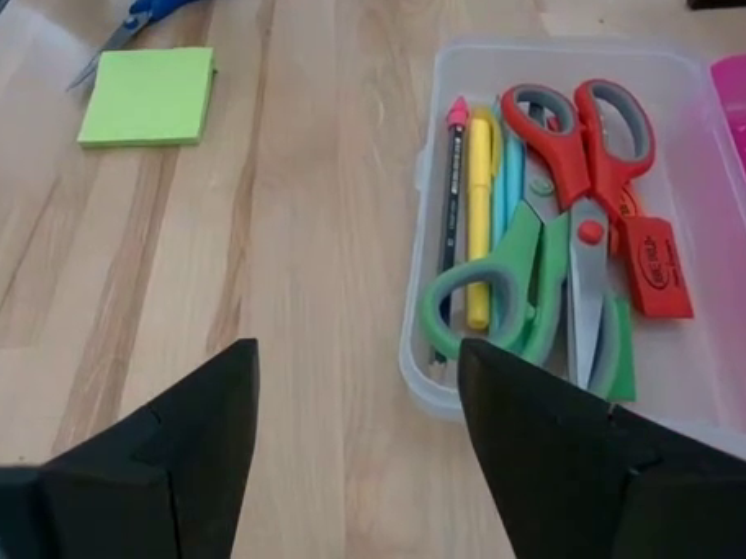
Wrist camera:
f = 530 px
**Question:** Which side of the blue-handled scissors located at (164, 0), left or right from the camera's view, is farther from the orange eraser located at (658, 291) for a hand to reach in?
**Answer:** left

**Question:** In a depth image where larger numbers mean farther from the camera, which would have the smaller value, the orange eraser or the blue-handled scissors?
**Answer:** the orange eraser

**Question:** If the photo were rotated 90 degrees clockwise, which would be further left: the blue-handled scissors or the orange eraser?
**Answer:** the orange eraser

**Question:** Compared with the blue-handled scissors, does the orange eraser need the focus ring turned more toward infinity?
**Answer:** no

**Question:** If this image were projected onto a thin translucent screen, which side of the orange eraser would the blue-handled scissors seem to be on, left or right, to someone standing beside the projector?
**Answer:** left

